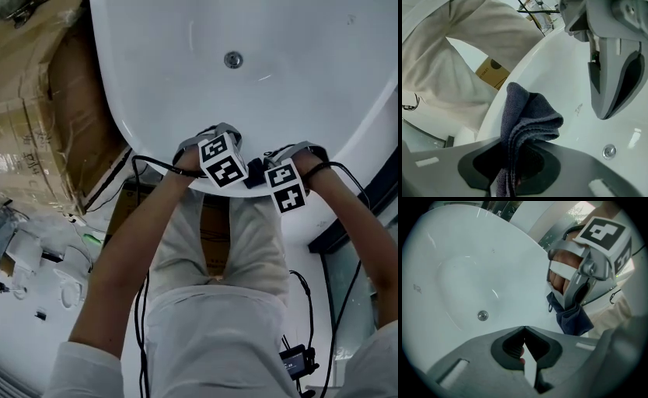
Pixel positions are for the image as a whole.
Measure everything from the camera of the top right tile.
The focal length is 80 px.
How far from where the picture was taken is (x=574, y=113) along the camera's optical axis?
209mm

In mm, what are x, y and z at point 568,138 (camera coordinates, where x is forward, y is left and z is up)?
(215, -136, -122)

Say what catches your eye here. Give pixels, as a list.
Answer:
- carton (489, 75)
- dark round logo (495, 65)

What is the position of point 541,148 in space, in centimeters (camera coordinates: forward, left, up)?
(6.6, -1.6, -4.7)

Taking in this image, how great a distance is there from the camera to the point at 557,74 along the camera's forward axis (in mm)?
173

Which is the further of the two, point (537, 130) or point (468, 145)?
point (537, 130)

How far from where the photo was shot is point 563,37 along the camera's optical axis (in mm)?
141

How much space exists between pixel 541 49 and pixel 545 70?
1.69 inches

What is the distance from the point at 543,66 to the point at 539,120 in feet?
0.36

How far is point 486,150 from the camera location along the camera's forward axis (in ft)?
0.20

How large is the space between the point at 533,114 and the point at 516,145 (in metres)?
0.04

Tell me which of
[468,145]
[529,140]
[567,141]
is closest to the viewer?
[468,145]

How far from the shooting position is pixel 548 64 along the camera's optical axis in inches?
6.15

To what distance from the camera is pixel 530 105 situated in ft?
0.36

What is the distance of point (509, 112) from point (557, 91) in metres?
0.14

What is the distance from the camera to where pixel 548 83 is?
0.17m

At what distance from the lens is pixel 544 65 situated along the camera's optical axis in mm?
153
